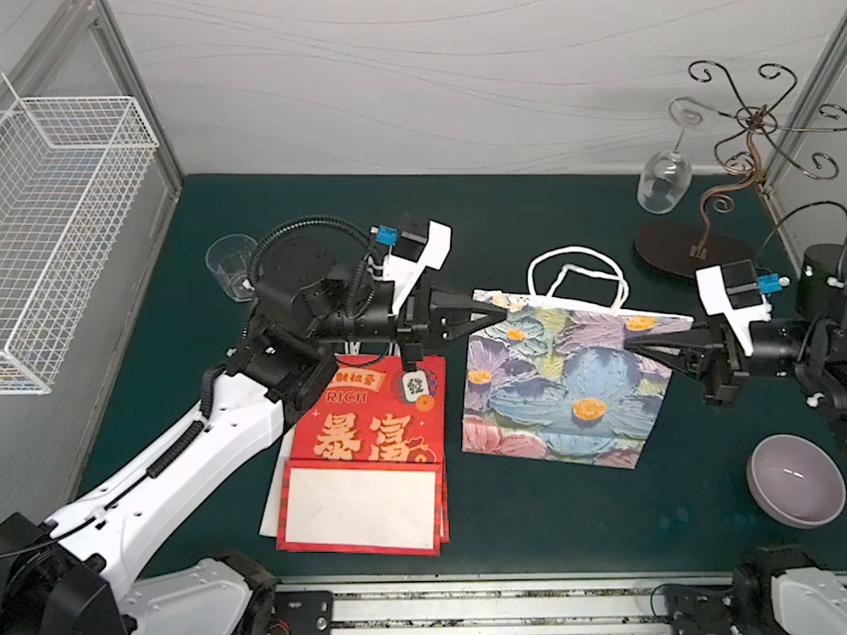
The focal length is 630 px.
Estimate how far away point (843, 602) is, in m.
0.590
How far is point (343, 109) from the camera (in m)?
1.166
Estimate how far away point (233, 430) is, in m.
0.510
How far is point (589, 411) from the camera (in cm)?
68.6
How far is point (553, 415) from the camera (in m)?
0.694
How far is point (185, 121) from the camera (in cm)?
116.6
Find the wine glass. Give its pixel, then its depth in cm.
(664, 179), 96.6 cm
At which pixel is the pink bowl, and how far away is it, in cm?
(792, 480), 84.6 cm
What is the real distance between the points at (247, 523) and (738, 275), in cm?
66.9
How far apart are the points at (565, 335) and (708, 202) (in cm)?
51.1
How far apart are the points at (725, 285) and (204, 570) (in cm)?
56.6
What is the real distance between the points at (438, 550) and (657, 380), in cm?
37.0
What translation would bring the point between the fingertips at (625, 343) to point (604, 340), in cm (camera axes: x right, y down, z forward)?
-2.2, -0.4, -0.2
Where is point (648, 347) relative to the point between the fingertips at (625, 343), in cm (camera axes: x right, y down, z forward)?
1.9, 0.1, -1.2
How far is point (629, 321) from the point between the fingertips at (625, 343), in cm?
4.0
